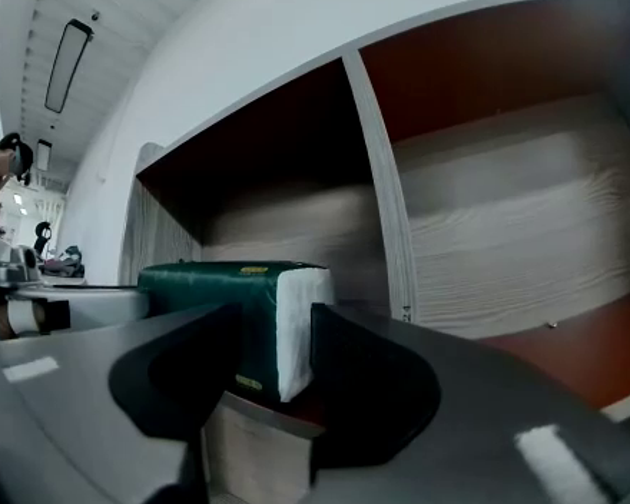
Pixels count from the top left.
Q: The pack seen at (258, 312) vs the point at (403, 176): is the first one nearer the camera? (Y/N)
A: Y
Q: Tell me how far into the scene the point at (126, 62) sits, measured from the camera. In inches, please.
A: 36.1 inches
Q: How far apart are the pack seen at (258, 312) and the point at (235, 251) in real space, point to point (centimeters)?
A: 21.7 centimeters
